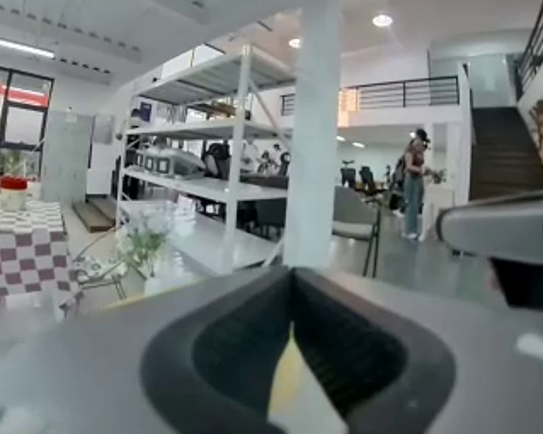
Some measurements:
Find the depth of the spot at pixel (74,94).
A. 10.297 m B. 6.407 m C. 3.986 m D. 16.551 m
C. 3.986 m
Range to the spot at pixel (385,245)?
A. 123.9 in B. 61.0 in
A. 123.9 in
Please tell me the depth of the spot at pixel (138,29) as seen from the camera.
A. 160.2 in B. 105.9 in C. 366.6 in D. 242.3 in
B. 105.9 in
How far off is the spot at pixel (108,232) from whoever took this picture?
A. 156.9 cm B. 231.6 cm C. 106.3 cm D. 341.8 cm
D. 341.8 cm
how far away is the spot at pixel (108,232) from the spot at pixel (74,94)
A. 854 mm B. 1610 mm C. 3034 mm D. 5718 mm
C. 3034 mm
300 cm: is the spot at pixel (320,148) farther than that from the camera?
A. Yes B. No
B. No
